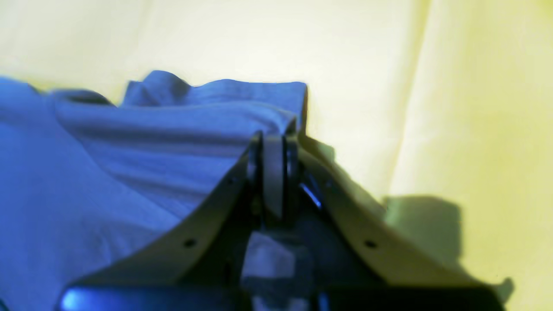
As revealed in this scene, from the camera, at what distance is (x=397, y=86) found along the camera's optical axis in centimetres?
17.4

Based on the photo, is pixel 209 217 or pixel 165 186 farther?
pixel 165 186

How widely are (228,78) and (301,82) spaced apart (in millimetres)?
60

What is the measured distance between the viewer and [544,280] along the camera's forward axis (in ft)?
0.447

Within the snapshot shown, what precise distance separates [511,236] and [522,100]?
0.297 feet

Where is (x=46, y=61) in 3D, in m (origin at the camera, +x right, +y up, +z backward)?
(-0.255, 0.105, -0.258)

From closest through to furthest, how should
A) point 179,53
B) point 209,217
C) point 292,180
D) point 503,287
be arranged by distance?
point 209,217 → point 292,180 → point 503,287 → point 179,53

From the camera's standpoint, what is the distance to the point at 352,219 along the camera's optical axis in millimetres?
67

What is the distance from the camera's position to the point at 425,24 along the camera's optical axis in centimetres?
17.8

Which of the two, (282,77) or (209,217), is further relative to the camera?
(282,77)

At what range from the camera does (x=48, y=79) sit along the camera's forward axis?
0.251m

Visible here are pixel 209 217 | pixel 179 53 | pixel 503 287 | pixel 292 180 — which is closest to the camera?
pixel 209 217

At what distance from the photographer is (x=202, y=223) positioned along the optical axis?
65mm

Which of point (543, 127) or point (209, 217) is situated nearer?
point (209, 217)

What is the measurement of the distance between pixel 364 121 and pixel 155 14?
0.228 meters

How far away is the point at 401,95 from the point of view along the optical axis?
0.567ft

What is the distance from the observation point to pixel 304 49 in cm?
19.5

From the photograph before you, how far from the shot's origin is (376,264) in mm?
52

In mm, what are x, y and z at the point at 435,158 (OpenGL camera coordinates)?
(108, -2, -161)

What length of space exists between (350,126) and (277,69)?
7.7cm

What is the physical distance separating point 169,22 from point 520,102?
0.295 meters

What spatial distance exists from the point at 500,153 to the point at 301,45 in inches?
6.32

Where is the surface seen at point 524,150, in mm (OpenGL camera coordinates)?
(160, 3, -151)
